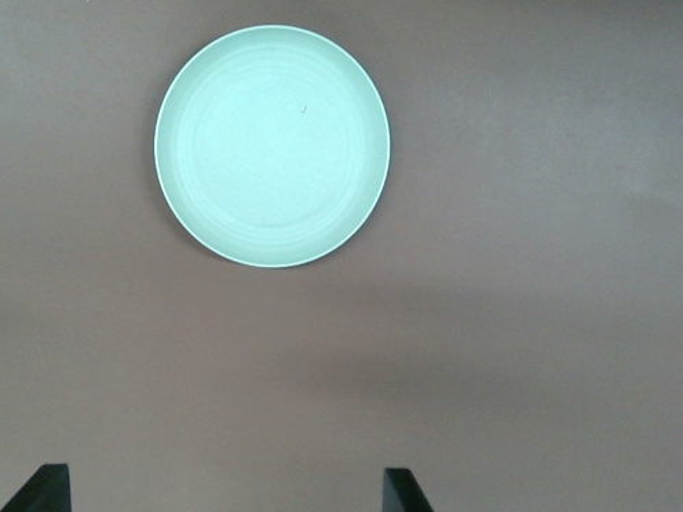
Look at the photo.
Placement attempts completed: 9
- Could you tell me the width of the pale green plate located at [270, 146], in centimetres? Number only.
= 22.6
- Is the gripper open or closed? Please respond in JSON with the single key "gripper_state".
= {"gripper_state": "open"}
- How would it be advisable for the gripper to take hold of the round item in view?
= Grasp it gently by the rim
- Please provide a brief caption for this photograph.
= Round plate on a plain surface
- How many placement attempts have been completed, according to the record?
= 9 attempts
